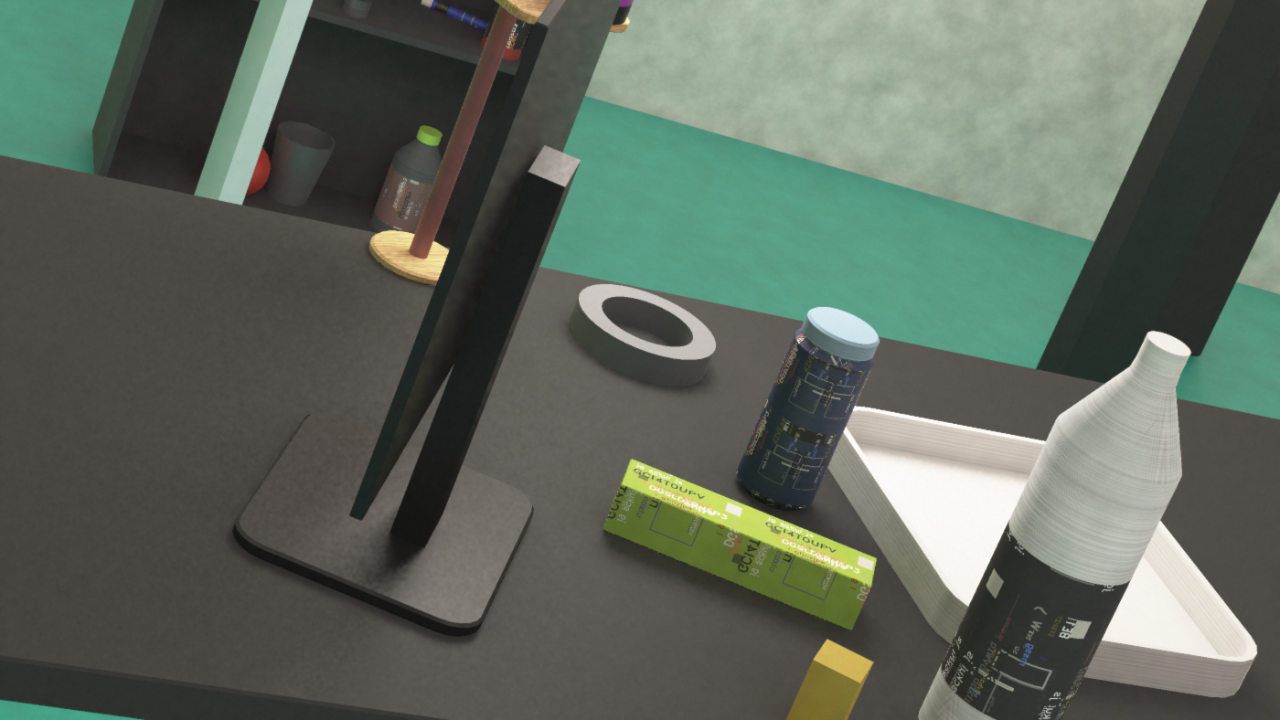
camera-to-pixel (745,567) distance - 2.33 m.
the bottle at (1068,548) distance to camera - 2.15 m.
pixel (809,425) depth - 2.43 m.
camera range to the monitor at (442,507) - 2.21 m.
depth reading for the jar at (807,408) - 2.42 m.
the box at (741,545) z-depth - 2.32 m.
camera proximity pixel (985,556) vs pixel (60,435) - Pixel (60,435).
